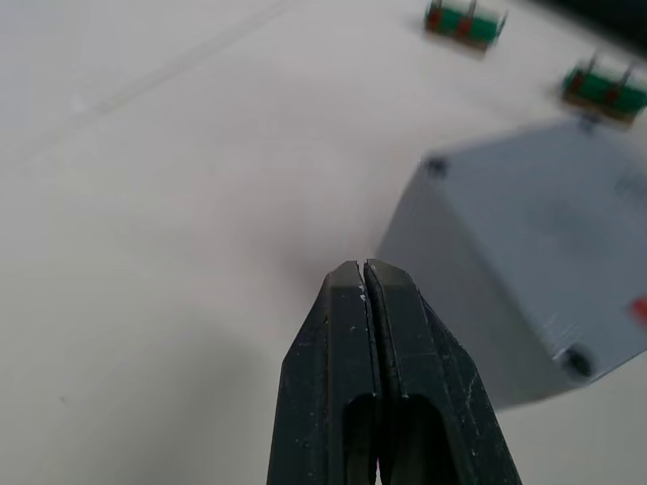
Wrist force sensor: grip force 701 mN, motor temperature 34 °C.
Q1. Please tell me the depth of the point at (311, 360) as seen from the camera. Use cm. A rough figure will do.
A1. 6

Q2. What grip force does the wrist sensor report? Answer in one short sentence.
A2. The reported grip force is 701 mN.

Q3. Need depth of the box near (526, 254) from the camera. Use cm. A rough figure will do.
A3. 11

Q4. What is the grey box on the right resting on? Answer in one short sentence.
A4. The grey box is resting on a pale, flat surface.

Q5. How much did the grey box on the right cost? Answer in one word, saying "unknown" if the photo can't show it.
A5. Unknown

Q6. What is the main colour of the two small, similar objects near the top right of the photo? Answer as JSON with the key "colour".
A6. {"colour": "green"}

